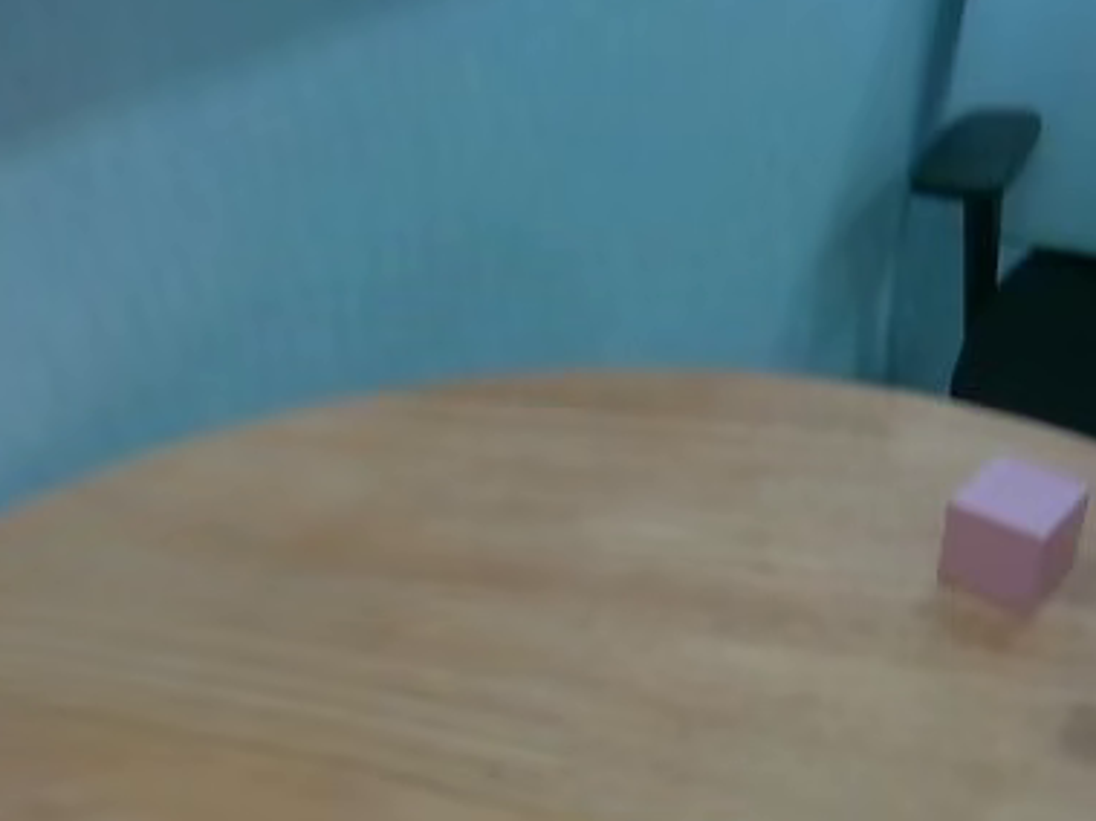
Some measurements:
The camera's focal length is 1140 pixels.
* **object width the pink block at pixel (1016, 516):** 0.039 meters
